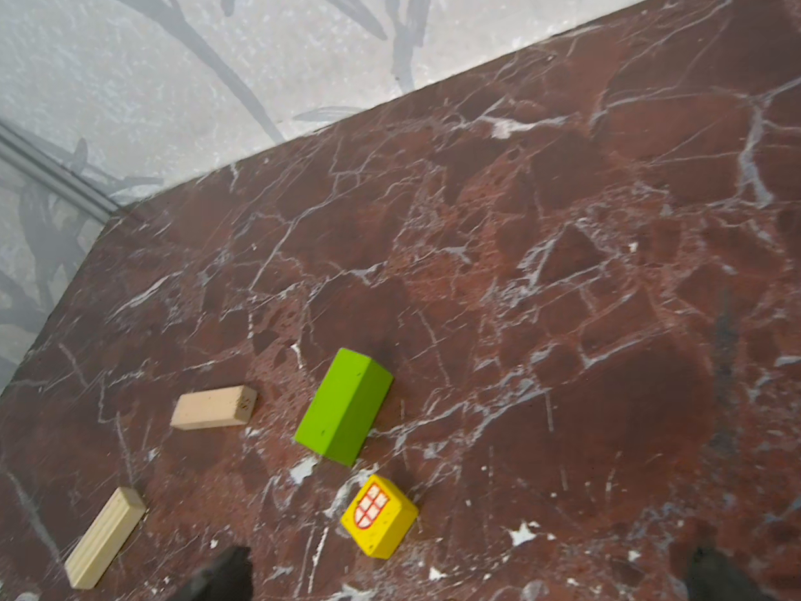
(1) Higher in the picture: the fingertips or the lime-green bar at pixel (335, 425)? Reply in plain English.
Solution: The lime-green bar at pixel (335, 425) is higher in the picture.
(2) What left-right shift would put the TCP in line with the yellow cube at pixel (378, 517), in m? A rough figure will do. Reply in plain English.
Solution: The left-right offset of the yellow cube at pixel (378, 517) with respect to the end effector is 0.04 m left.
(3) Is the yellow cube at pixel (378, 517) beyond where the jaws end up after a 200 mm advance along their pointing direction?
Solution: no
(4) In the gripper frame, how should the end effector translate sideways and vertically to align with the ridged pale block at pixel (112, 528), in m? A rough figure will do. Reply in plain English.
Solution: In the gripper's frame, pointing the fingers straight at the ridged pale block at pixel (112, 528) calls for a shift of 0.26 m left and 0.19 m down.
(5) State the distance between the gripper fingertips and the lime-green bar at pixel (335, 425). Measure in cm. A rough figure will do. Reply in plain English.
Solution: The lime-green bar at pixel (335, 425) sits 19 cm from the gripper's fingertips.
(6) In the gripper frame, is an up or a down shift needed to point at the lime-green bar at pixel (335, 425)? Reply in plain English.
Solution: For pointing at the lime-green bar at pixel (335, 425), the required vertical shift in the end effector's frame is down.
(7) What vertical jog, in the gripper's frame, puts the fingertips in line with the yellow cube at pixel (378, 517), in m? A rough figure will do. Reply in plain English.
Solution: The TCP, moving up or down in the end effector's frame to center on the yellow cube at pixel (378, 517), needs to go 0.11 m down.
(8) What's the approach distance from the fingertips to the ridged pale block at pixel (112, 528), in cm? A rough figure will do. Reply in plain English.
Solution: For the fingertips to be even with the ridged pale block at pixel (112, 528), the arm must advance 17 cm.
